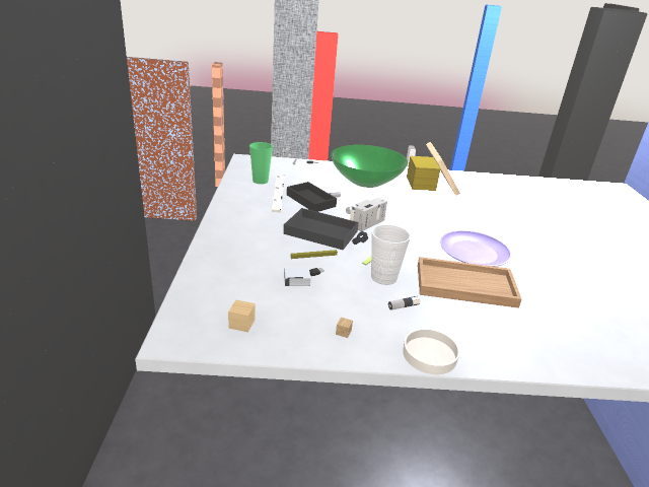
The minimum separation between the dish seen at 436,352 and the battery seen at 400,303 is 8.4 cm.
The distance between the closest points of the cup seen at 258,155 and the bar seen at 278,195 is 2.2 cm.
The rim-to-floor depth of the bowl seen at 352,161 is 7.3 cm.
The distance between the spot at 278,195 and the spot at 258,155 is 13.4 cm.
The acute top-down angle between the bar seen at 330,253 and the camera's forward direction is 71°.
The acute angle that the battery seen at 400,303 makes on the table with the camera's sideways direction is 22°.
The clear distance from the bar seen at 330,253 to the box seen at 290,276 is 6.7 cm.
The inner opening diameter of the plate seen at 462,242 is 16.5 cm.
